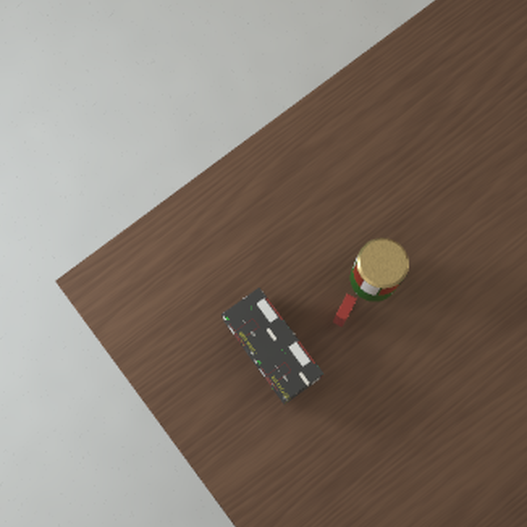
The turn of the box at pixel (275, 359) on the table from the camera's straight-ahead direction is 33 degrees.
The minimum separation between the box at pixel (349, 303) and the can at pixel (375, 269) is 0.7 inches.
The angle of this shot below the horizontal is 76 degrees.
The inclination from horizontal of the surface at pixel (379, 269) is 0 degrees.
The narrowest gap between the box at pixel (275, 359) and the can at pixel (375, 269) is 4.8 inches.
